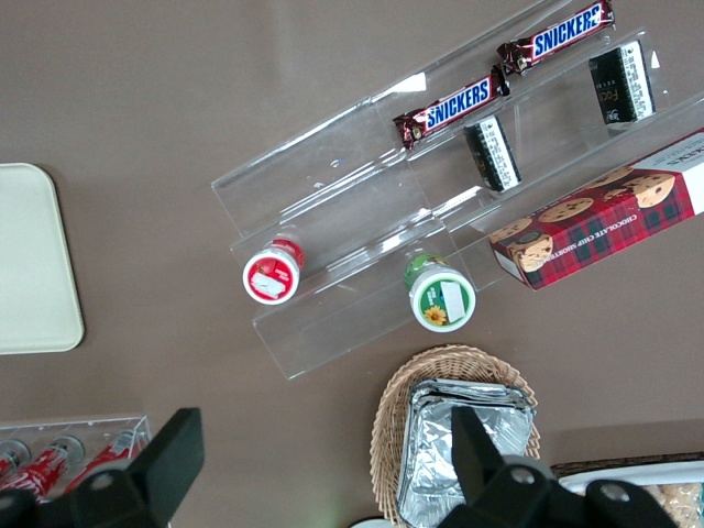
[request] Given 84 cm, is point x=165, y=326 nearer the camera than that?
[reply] yep
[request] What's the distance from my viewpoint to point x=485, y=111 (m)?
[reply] I'd say 0.479 m.
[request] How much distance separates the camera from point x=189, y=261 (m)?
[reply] Close to 0.578 m.
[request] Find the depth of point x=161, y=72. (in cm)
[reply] Around 52.6 cm.
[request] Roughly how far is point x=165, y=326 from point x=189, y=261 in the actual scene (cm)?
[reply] My estimate is 10.0 cm.
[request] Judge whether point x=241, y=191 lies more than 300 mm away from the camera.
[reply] yep
